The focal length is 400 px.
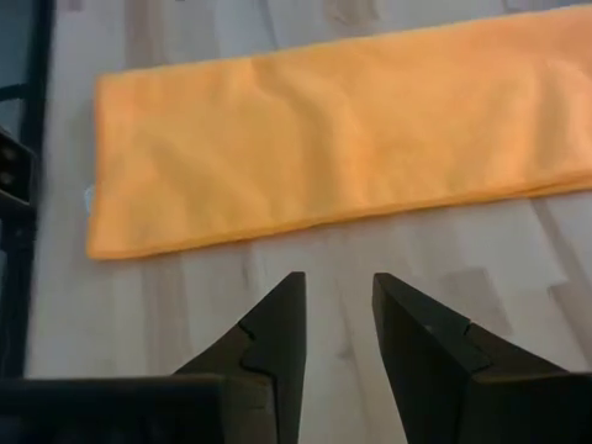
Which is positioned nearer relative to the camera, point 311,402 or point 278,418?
point 278,418

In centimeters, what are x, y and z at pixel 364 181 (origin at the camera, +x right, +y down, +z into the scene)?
(4.6, -2.7, 26.5)

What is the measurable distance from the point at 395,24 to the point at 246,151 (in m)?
0.165

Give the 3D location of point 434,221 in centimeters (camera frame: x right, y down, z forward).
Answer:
(8.8, 0.0, 25.1)

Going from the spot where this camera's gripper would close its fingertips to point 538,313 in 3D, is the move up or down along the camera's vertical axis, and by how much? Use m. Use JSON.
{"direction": "down", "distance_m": 0.035}

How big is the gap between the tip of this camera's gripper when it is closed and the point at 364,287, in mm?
133

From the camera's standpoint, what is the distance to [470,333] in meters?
0.071

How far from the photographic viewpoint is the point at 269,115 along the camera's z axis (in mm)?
294

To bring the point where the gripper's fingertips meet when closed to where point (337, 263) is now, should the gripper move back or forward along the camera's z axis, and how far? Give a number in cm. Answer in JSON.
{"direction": "forward", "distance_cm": 13.7}

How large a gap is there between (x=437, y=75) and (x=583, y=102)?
10.3 cm

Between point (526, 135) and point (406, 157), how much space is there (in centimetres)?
8.5

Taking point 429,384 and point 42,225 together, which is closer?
point 429,384

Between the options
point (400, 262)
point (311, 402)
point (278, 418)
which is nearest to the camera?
point (278, 418)

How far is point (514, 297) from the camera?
0.227 m

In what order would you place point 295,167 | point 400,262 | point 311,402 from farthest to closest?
1. point 295,167
2. point 400,262
3. point 311,402

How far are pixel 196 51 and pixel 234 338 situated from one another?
1.026ft

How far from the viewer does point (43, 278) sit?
0.852ft

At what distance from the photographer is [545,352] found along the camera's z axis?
21.4 centimetres

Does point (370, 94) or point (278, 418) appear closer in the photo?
point (278, 418)

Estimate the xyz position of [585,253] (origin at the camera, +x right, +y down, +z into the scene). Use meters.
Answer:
(0.174, 0.019, 0.233)

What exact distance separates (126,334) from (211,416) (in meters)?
0.231

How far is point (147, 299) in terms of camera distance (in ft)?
0.814

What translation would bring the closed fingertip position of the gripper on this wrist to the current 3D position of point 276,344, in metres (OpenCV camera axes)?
(-0.018, 0.003, -0.042)

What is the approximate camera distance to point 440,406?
68mm

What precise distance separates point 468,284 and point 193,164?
0.196 metres

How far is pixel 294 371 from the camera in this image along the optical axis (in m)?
0.074

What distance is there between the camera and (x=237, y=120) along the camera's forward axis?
295 millimetres
